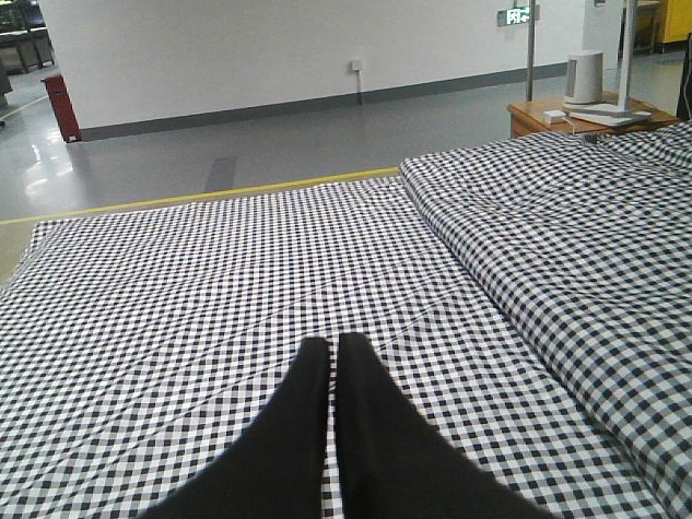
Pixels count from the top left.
Can you tell how far the spot at pixel x=37, y=290 is from the camera, in mm? Reply in plain English.
=> Looking through the camera, the spot at pixel x=37, y=290 is about 1182 mm away.
Say whether the spot at pixel x=267, y=227 is located less than 1800 mm from the camera that shot this.
=> yes
Tell me the distance between the spot at pixel x=242, y=52 and the spot at pixel x=347, y=283. Report lengths in mm. Reply in plain English.
=> Going straight from the spot at pixel x=242, y=52 to the spot at pixel x=347, y=283 covers 3846 mm.
